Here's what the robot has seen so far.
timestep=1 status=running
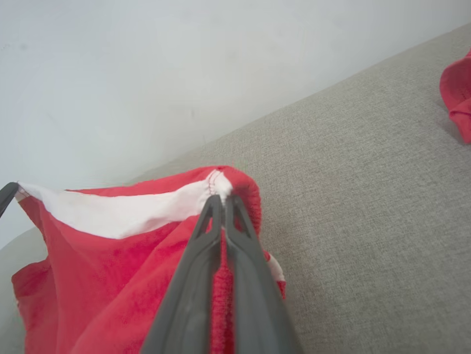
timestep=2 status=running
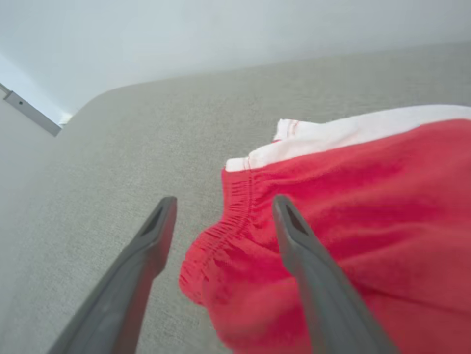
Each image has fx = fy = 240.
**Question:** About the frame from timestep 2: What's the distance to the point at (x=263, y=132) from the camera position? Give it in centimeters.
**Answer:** 24.3 centimetres.

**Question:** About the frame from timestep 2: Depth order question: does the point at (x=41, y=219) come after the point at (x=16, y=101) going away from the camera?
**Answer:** No.

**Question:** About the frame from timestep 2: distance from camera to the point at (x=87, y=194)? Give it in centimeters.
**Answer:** 30.8 centimetres.

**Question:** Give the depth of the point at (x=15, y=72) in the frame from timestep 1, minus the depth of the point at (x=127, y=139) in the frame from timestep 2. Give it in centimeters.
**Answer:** 7.7 centimetres.

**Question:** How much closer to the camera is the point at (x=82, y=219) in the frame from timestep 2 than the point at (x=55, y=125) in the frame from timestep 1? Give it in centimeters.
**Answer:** 22.2 centimetres.

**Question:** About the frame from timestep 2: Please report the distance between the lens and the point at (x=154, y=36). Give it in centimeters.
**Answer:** 52.4 centimetres.

